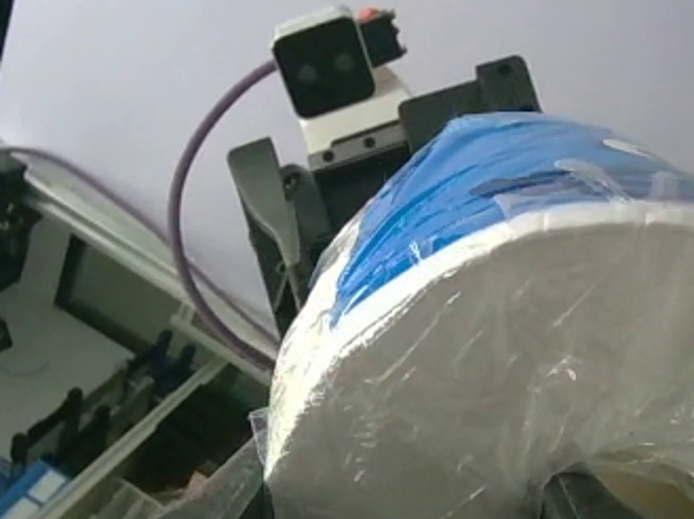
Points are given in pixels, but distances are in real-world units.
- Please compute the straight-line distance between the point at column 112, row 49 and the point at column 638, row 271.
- about 0.85m
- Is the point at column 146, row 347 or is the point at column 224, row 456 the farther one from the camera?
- the point at column 146, row 347
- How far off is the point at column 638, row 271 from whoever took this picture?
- about 0.10m
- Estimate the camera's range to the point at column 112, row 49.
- about 0.88m
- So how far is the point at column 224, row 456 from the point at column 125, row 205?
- about 1.89m
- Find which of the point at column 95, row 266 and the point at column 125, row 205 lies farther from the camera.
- the point at column 95, row 266
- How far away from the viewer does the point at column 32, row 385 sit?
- about 2.90m
